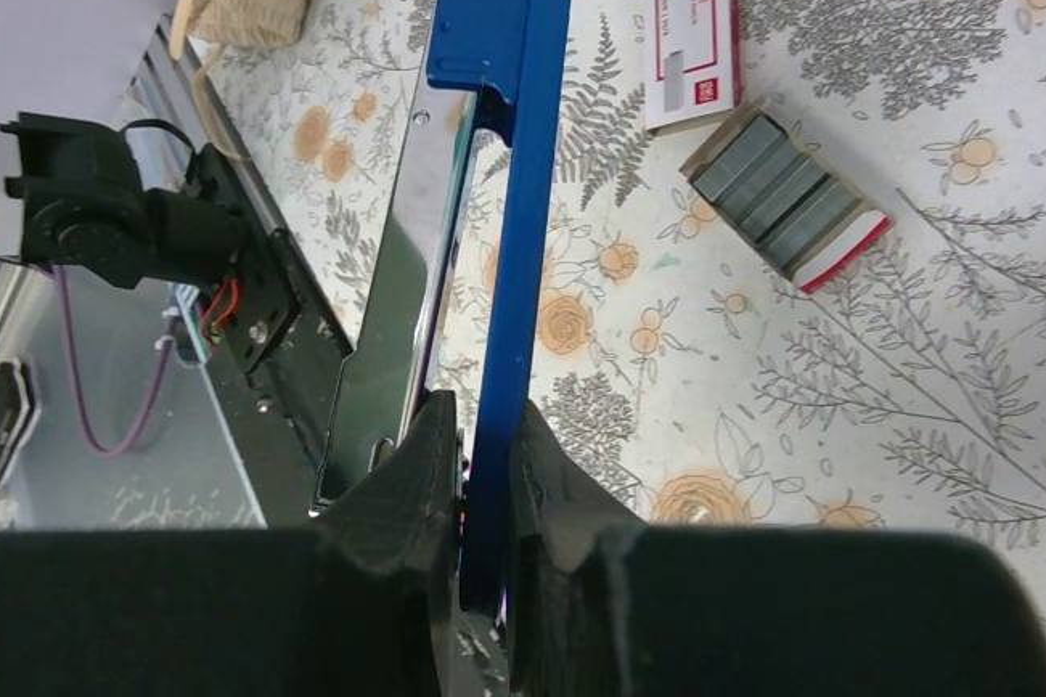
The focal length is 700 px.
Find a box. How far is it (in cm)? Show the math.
Position in the image: (693, 77)
Edge pixels: (646, 46), (737, 41)
Size in pixels = √((737 - 646)² + (46 - 41)²) = 91 px
Actual size ≈ 3.9 cm
Distance from the camera = focal length · actual size / size in pixels = 700 · 3.9 / 91 = 30.0 cm
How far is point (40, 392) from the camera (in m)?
0.743
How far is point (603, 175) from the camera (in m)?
0.323
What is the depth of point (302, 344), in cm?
44.7
